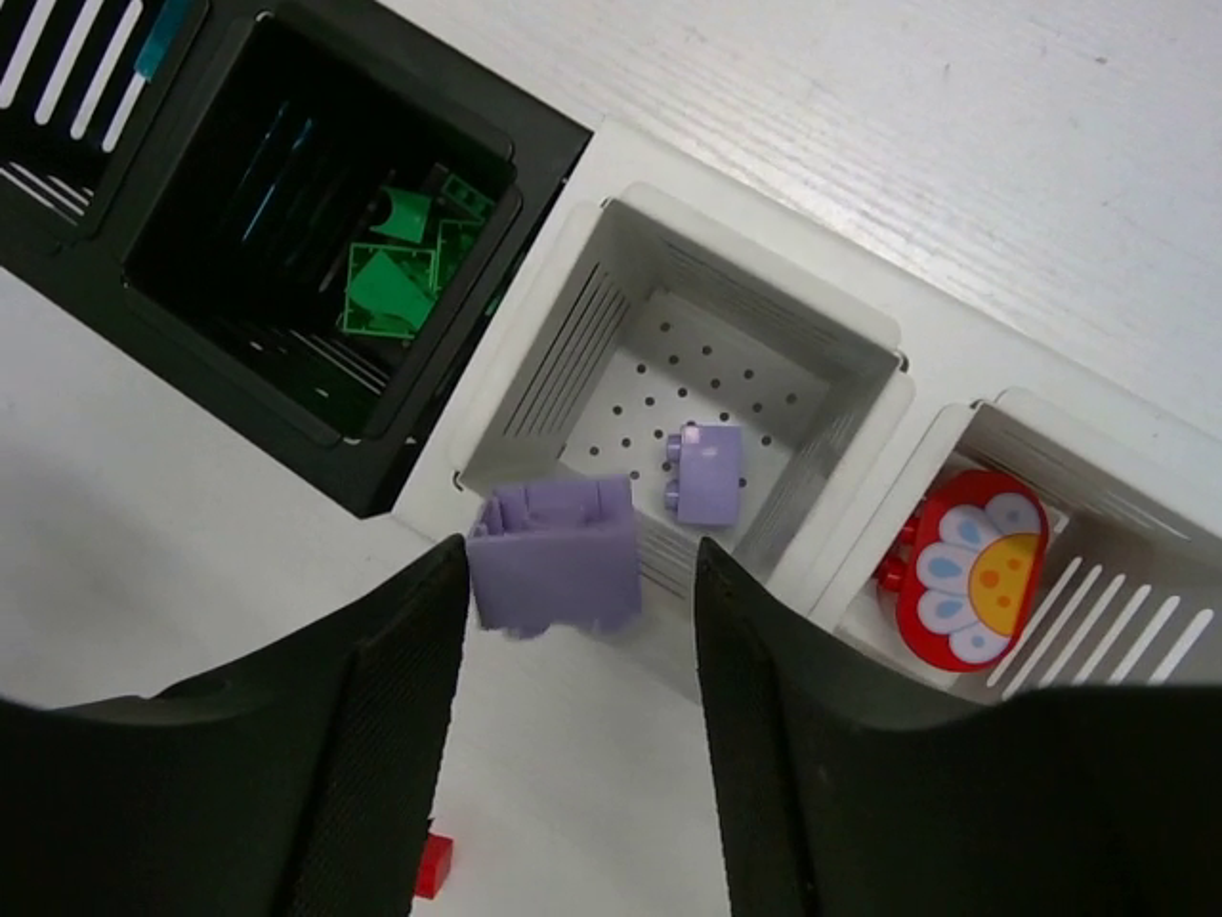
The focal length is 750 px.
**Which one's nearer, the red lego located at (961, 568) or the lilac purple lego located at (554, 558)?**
The lilac purple lego

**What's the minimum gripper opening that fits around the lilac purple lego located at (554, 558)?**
Approximately 3cm

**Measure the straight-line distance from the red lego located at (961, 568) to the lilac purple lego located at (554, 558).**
Approximately 15cm

